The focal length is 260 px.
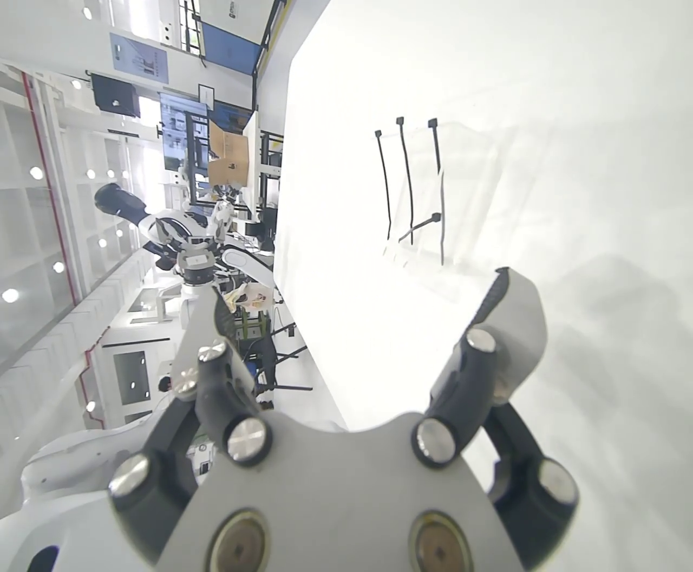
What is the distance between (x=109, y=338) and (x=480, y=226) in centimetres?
692.2

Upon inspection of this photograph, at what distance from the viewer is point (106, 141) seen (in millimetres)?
4307

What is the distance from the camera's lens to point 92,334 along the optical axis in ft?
14.820

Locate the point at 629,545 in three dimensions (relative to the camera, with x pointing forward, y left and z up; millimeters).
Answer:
(101, -119, -117)

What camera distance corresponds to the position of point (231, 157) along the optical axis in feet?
5.151

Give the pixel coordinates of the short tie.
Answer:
(419, 227)

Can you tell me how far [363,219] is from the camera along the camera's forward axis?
302mm

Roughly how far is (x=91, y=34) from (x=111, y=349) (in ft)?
16.782

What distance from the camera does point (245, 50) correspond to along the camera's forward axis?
3.622 m

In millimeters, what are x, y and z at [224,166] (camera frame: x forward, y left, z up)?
(1573, 821, 710)

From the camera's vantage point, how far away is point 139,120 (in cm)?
413.1

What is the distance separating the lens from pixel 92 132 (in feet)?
14.019

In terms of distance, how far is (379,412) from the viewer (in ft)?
0.882

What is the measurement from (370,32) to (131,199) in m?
1.832

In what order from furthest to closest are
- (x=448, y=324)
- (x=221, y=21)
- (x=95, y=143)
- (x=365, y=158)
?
1. (x=95, y=143)
2. (x=221, y=21)
3. (x=365, y=158)
4. (x=448, y=324)

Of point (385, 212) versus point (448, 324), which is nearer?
point (448, 324)

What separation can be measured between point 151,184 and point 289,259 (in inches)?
218.29

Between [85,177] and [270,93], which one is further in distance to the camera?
[85,177]
